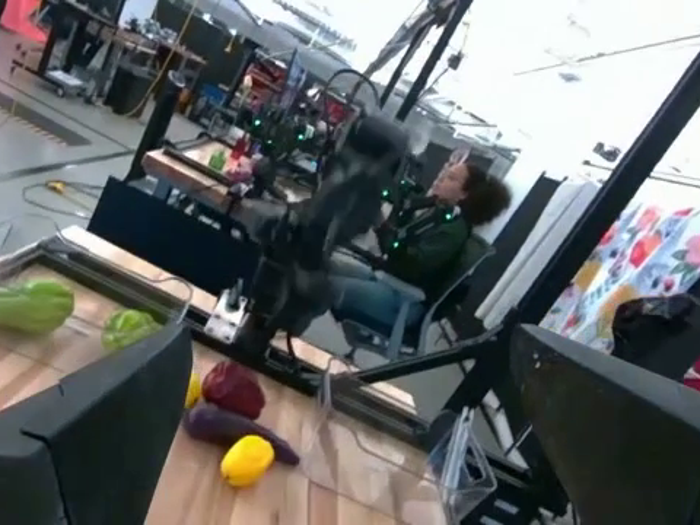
What's the camera's distance to the person seen at (442, 219)? Use feet. Number only. 7.2
What's the camera's distance to the point at (80, 96)? Use feet. Number only. 17.3
What's the camera's distance to the point at (568, 130)? Use feet. Number only. 14.3
